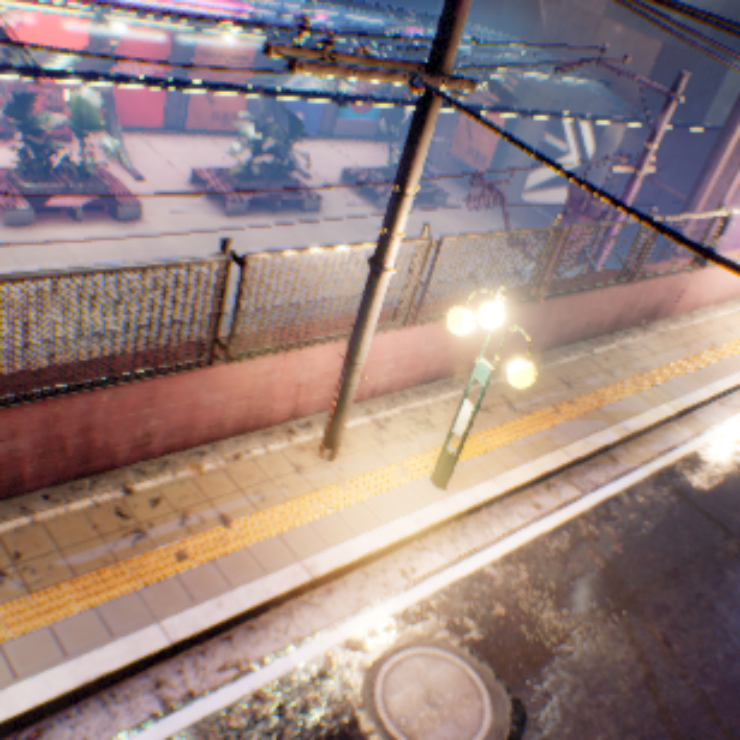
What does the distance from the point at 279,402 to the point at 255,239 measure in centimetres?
1876

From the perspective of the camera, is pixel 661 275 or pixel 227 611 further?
pixel 661 275

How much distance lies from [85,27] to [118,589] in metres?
26.3

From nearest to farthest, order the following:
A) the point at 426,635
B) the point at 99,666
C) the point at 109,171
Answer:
the point at 99,666 → the point at 426,635 → the point at 109,171

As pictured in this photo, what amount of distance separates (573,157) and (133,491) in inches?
1103

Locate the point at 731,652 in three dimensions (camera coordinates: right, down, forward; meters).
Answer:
(3.89, 3.03, 7.77)

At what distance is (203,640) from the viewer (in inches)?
256

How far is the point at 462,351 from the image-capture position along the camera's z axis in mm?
10304

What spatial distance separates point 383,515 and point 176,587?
2.22 meters

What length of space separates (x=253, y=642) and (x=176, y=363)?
2.57 meters

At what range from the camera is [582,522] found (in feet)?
29.5

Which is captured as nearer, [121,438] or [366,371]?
[121,438]

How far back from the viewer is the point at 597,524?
9008 millimetres

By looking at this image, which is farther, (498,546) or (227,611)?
(498,546)

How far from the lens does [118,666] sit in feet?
19.6

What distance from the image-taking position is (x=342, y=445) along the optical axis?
8.77 meters

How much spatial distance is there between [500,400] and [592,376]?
6.88 ft

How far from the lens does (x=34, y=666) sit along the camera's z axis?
5834mm

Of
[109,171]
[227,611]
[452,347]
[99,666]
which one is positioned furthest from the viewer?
[109,171]

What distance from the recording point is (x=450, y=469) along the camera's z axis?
27.4 ft

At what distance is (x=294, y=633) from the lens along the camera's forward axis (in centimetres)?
679

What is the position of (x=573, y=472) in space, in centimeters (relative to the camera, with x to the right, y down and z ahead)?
(268, 134, 976)

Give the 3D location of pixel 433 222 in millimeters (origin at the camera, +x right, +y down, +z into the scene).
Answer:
(2823, -6123, 32121)
